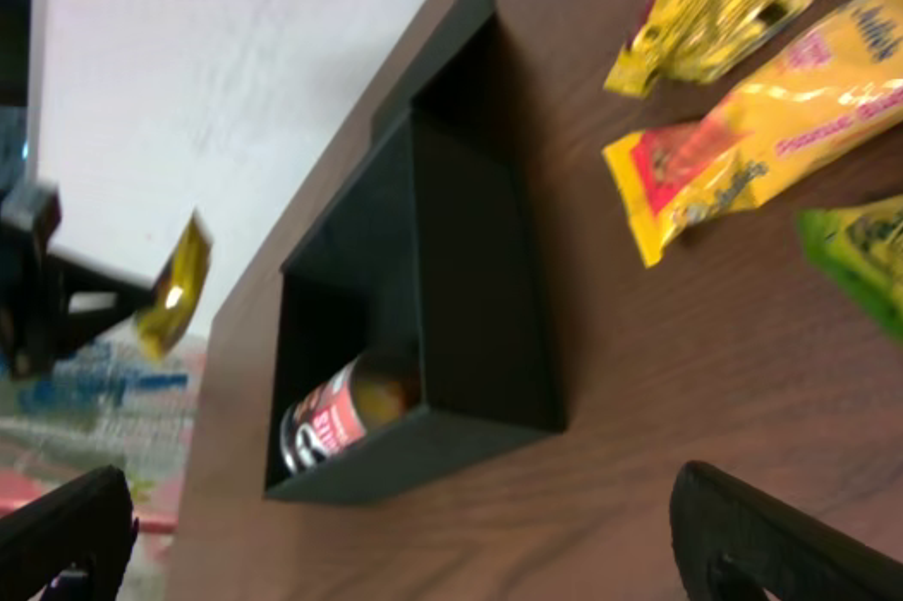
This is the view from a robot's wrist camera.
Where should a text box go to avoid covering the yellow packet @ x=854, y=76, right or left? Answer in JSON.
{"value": "left"}
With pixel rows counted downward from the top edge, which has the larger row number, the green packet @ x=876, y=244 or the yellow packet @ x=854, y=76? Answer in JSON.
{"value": "the green packet"}
